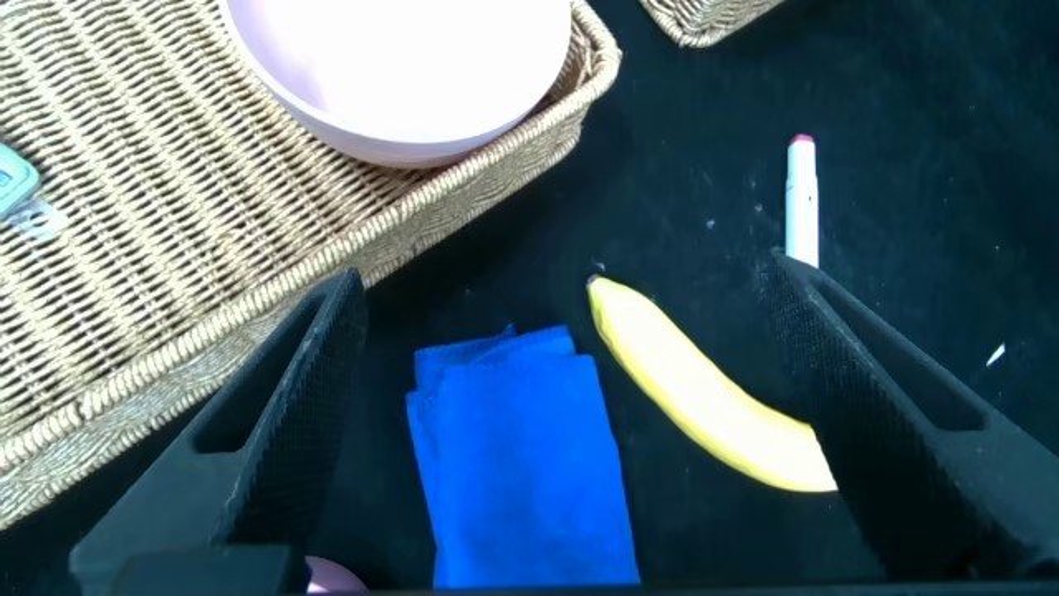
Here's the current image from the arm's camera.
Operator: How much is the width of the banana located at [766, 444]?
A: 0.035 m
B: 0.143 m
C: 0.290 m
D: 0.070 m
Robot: A
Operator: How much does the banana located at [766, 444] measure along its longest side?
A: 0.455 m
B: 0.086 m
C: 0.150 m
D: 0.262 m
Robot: C
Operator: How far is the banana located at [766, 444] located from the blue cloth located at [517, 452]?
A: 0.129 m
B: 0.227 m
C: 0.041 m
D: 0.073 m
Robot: A
